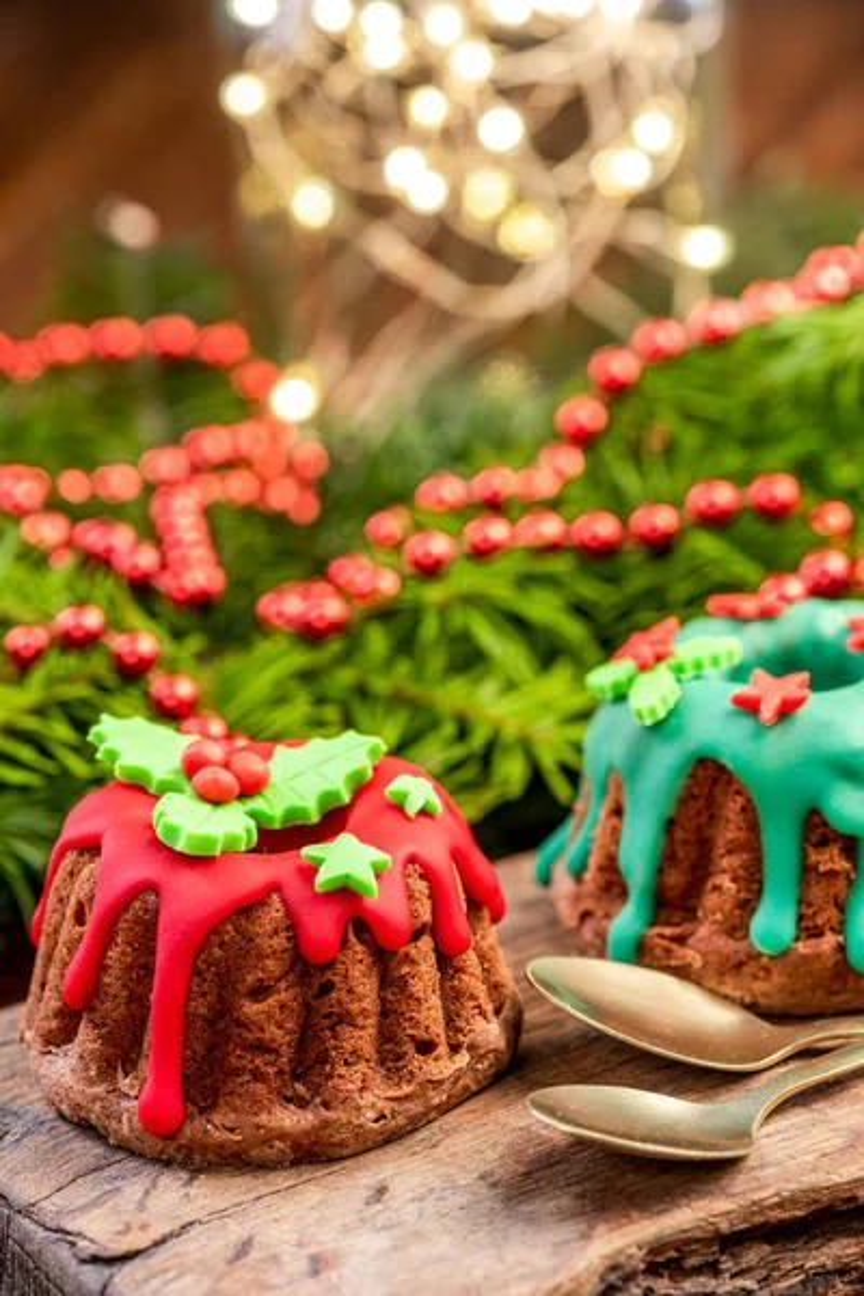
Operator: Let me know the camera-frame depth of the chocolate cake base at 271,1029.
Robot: I'd say 435 millimetres.
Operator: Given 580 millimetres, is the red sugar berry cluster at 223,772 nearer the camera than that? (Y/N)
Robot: Y.
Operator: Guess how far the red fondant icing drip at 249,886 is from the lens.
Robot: Its depth is about 435 millimetres.
